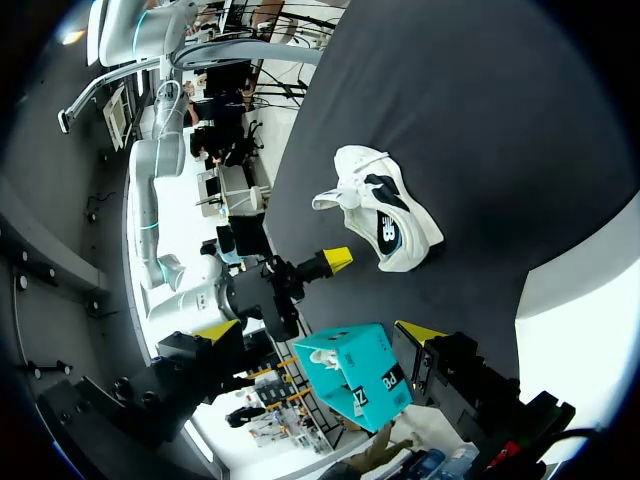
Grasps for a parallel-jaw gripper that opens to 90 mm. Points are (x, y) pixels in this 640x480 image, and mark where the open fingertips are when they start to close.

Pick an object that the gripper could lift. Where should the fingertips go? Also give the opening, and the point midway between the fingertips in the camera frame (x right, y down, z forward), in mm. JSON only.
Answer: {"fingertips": [[326, 182], [342, 216]], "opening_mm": 65, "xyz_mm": [25, -74, 332]}

